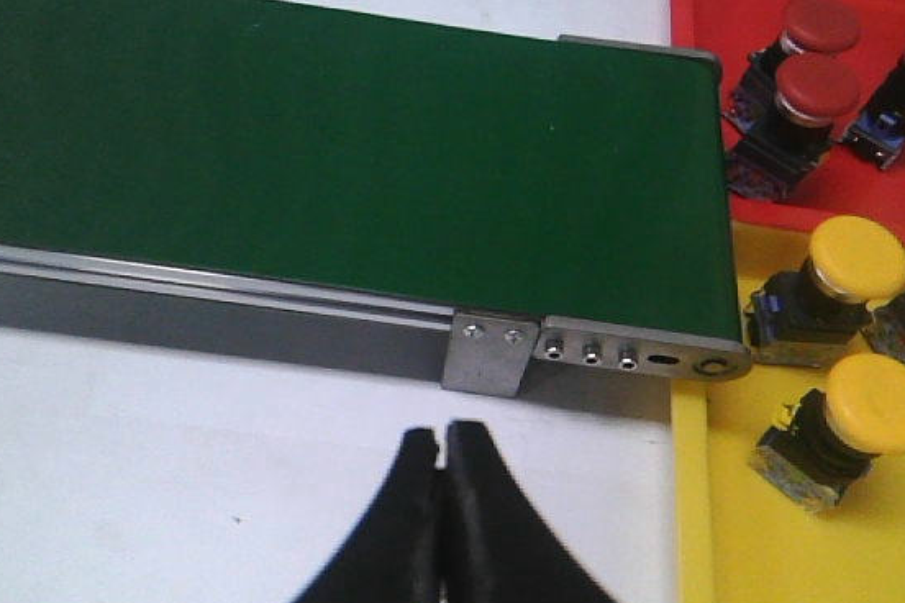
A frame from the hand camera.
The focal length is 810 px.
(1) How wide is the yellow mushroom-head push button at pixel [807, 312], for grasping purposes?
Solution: about 1.4 inches
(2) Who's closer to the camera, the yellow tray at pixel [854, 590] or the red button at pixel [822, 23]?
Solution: the yellow tray
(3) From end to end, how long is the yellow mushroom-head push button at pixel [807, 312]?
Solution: about 3.1 inches
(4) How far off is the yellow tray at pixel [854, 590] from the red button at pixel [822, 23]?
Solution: about 9.9 inches
